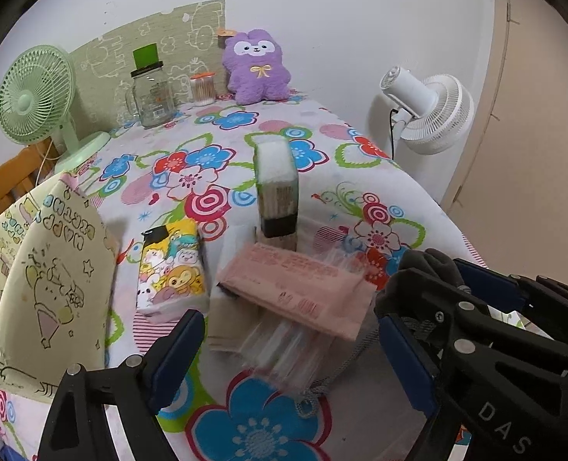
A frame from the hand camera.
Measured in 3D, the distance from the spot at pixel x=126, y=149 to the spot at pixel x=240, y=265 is 38.8 centimetres.
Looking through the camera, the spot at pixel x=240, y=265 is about 15.2 centimetres away.
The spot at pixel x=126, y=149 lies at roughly 36.2 centimetres from the camera.
